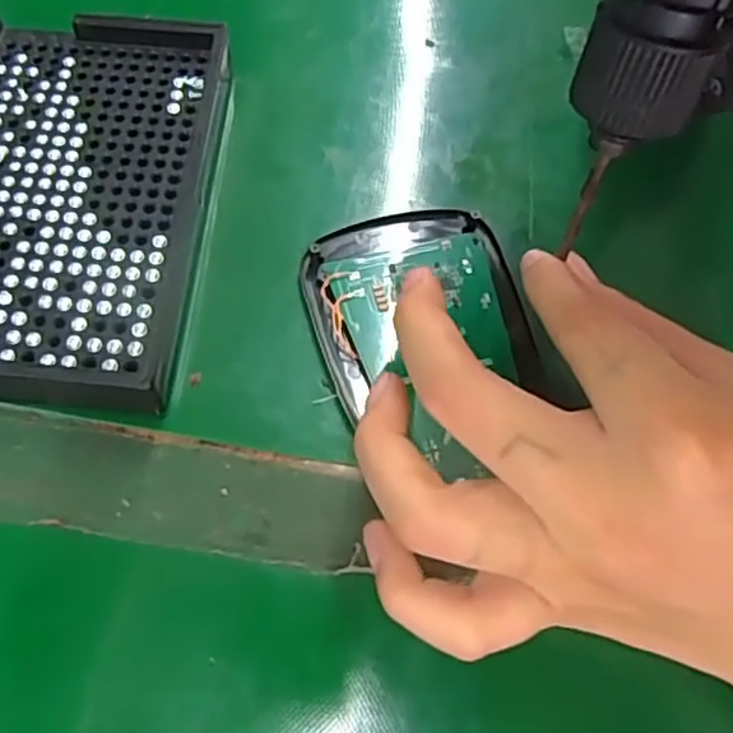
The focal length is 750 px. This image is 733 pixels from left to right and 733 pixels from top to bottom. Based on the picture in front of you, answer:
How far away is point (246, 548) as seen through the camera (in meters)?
0.210

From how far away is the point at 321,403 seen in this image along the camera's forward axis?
0.742 feet

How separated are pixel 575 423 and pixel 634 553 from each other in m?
0.027

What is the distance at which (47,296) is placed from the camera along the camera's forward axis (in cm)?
21.6

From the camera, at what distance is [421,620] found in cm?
17.4

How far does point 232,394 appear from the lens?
226mm

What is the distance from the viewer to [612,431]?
0.525ft

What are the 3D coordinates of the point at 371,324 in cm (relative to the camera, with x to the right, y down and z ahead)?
(0.1, -1.4, 23.1)

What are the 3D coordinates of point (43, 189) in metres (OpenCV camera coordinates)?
(-0.105, -0.057, 0.229)

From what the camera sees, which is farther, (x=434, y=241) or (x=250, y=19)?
(x=250, y=19)

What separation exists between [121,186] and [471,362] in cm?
13.3

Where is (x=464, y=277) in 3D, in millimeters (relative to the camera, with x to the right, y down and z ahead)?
(31, -29, 239)

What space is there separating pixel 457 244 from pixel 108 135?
4.83 inches

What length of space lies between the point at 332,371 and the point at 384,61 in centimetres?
13.3

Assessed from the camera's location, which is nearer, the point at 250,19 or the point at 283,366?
the point at 283,366

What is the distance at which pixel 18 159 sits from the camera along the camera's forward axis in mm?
232

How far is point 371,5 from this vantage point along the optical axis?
291mm

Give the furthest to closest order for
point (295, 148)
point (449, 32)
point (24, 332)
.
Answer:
point (449, 32), point (295, 148), point (24, 332)

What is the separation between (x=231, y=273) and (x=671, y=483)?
14.2cm

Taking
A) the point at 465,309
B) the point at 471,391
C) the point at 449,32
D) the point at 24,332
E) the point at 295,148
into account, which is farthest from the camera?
the point at 449,32

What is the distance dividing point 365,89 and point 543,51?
73 mm

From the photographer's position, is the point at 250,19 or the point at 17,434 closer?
the point at 17,434

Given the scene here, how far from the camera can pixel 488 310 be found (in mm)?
235
